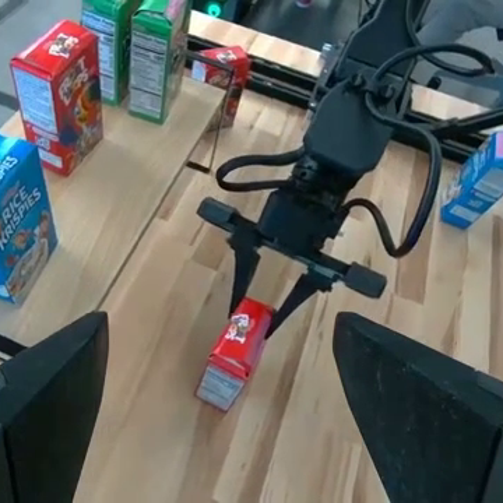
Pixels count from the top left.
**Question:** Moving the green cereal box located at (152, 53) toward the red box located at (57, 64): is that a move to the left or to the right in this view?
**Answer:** Left.

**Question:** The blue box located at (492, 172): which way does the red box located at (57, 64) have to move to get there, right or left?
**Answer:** Right.

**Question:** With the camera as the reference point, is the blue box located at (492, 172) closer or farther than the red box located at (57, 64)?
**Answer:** Farther.

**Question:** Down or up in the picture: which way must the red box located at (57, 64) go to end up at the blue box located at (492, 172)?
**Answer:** Down.

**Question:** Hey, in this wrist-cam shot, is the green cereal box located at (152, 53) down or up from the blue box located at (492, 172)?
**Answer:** Up.

